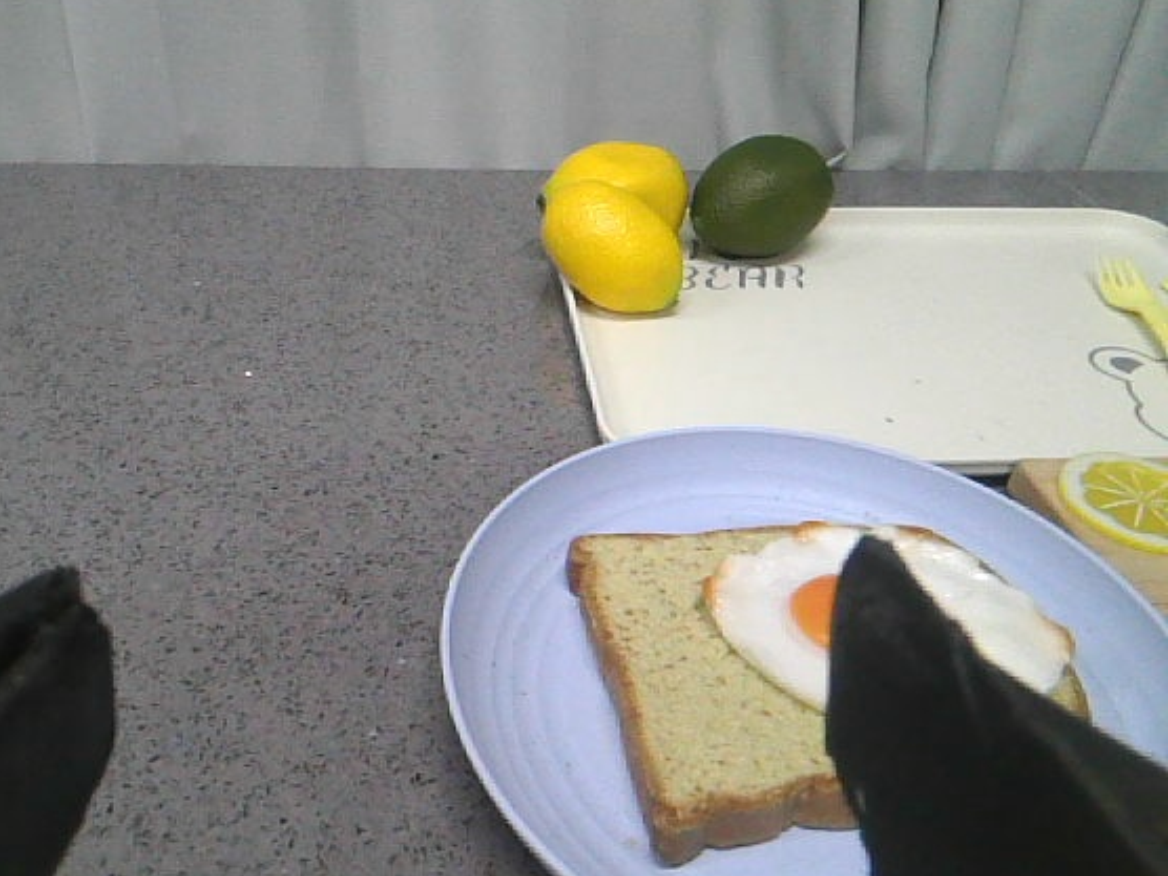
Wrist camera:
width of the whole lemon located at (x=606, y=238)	52 millimeters
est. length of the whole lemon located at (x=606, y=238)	85 millimeters
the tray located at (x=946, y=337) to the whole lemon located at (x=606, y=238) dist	183 millimeters
